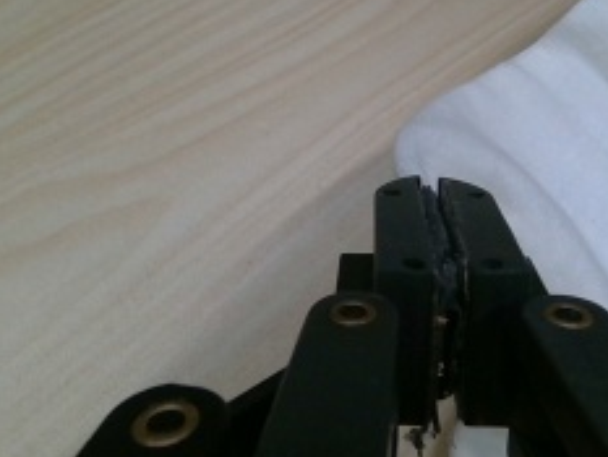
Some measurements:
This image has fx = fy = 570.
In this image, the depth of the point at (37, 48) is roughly 20.6 cm.
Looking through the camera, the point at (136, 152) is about 18.7 cm away.
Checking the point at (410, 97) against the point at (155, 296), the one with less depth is the point at (155, 296).
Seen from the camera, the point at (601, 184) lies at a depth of 14.0 cm.
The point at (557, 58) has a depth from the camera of 15.6 cm.
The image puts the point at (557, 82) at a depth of 15.3 cm.
